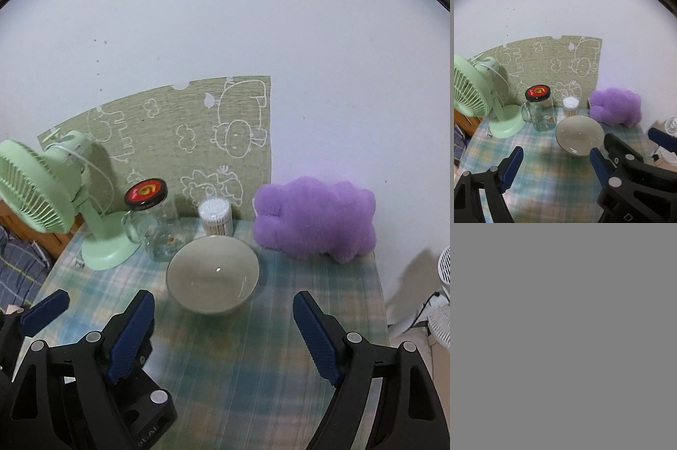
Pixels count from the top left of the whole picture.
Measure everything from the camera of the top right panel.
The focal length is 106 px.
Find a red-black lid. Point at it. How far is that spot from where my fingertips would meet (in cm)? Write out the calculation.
Where the fingertips would meet: pixel (555, 146), depth ≈ 13.1 cm
Red-black lid: pixel (538, 92), depth ≈ 27.1 cm
Forward = object depth - fingertip depth = 27.1 - 13.1 = 14.0 cm
Right of the fingertips ≈ -4.6 cm
Down from the fingertips ≈ -10.7 cm
Straight-line distance = √(forward² + right² + down²) = √(14.0² + (-4.6)² + (-10.7)²) = 18.2 cm
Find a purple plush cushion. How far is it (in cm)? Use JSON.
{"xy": [616, 107], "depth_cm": 30.8}
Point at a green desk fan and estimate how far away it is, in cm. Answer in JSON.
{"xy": [469, 96], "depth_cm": 16.6}
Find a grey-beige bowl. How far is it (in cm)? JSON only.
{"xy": [579, 134], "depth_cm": 30.0}
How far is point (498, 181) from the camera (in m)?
0.063
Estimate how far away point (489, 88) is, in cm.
25.8
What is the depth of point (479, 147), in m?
0.315
